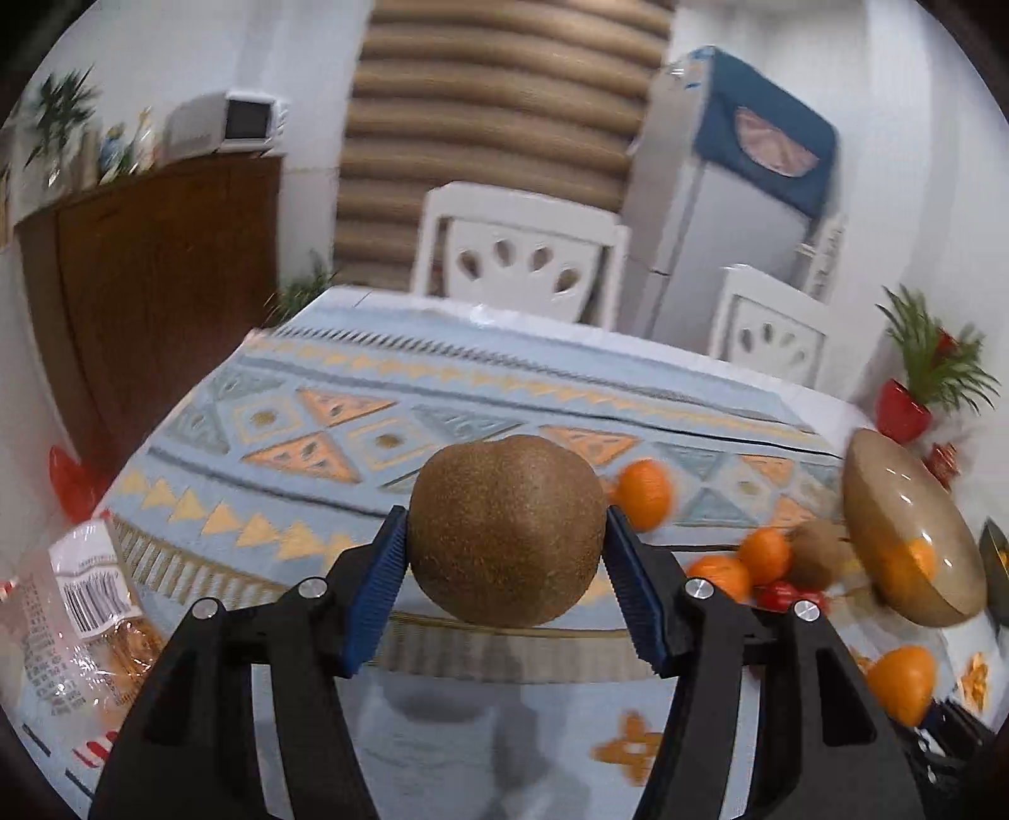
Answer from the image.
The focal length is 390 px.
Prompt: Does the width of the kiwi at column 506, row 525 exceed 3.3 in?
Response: Nope

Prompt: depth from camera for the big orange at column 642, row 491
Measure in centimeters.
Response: Around 22.5 cm

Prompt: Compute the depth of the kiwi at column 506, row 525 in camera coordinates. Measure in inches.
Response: Around 3.4 in

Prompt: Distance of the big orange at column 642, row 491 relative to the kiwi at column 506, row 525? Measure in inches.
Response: Around 6.4 in

